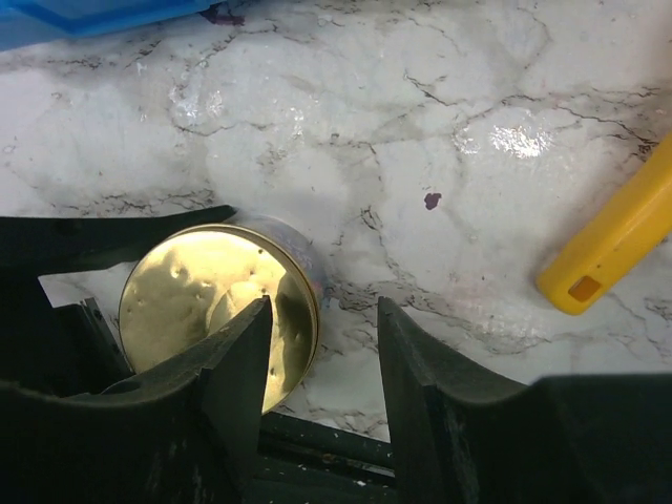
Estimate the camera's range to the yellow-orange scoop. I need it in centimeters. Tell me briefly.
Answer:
About 17 cm.
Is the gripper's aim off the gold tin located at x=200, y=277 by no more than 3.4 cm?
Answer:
nope
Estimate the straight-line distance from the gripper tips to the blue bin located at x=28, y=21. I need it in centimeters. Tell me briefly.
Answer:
The gap is 18 cm.
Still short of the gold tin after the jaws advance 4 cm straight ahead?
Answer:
nope
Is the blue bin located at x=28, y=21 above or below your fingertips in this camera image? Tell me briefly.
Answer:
In the camera image, the blue bin located at x=28, y=21 is above the fingertips.
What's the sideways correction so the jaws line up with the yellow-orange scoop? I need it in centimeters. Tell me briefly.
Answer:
It comes to 13 cm right.
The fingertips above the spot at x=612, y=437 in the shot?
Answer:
Yep.
